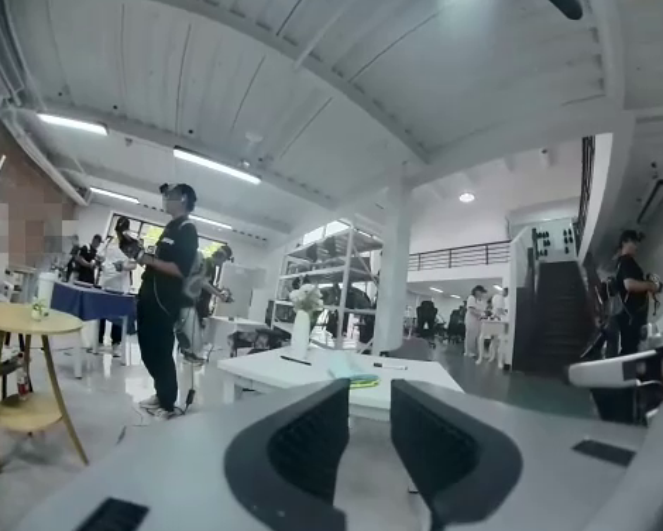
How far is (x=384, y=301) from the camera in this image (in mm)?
2209

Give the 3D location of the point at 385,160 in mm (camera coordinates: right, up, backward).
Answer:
(661, 1368, -2545)

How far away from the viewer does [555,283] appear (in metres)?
3.579

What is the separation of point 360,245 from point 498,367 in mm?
3009

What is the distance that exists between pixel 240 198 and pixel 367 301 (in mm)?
3338

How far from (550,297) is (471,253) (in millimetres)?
3527

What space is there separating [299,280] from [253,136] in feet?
6.007

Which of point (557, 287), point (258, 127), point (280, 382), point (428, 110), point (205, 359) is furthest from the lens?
point (557, 287)

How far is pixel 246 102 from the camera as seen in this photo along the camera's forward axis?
6.403 ft

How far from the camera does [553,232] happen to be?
208.07 inches

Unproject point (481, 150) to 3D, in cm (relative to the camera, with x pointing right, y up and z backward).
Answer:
(146.3, 120.7, -169.0)

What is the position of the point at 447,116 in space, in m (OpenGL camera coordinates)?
(1.079, 1.505, -1.676)

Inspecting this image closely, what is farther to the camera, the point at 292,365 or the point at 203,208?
the point at 203,208

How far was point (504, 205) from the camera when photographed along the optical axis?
5.905m

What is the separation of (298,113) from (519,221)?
815.7 centimetres

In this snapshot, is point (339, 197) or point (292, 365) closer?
point (292, 365)

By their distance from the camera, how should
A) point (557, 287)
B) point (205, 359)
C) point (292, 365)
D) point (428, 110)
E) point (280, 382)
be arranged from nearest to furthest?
point (280, 382) → point (292, 365) → point (428, 110) → point (205, 359) → point (557, 287)

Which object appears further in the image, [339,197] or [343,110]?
[339,197]

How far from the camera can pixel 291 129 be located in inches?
90.39

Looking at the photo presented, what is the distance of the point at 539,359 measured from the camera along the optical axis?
238.1cm

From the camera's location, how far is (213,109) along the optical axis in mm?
2040

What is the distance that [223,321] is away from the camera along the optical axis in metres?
2.741

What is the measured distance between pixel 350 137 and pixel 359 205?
1187 millimetres
